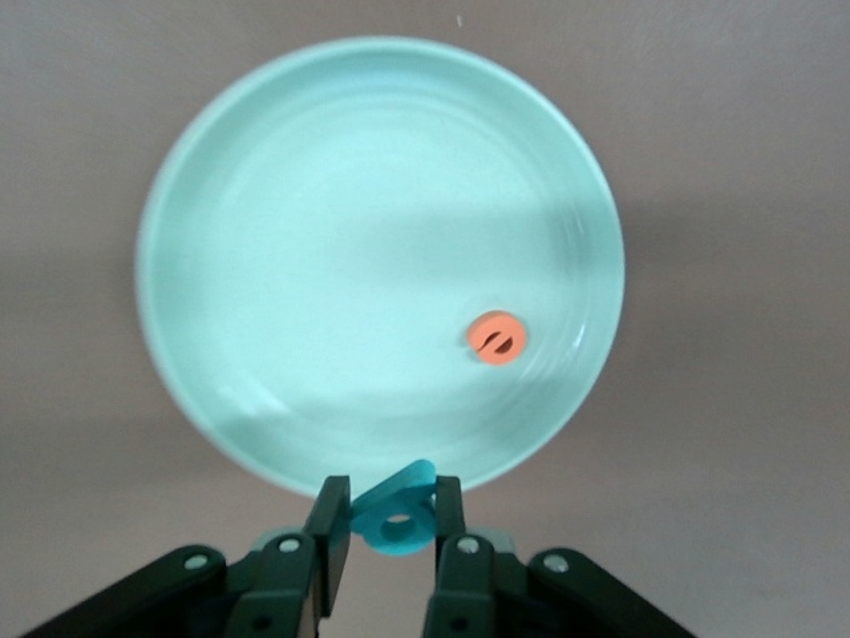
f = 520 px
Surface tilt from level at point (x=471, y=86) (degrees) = 55
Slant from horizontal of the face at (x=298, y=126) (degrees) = 23
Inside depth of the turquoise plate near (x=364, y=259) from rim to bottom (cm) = 2
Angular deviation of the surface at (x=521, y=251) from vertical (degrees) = 85
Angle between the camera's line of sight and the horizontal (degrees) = 70
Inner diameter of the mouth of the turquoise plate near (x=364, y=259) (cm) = 19
